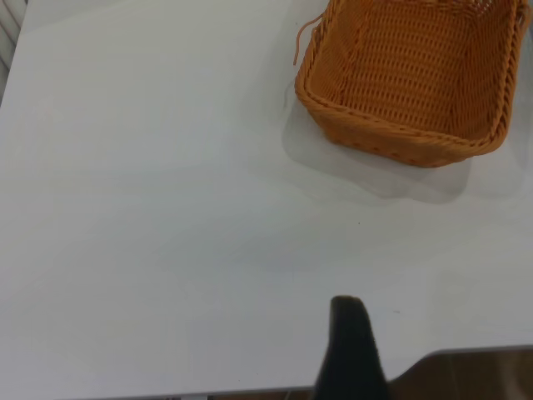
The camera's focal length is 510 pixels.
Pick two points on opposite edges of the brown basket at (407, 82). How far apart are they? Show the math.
Actual size ~ 21.0 cm
Opposite edges: (296, 83), (515, 83)
Size in the image = 515 - 296 = 219 px
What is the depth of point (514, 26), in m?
0.514
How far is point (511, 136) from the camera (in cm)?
57.7
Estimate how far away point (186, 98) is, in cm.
60.5
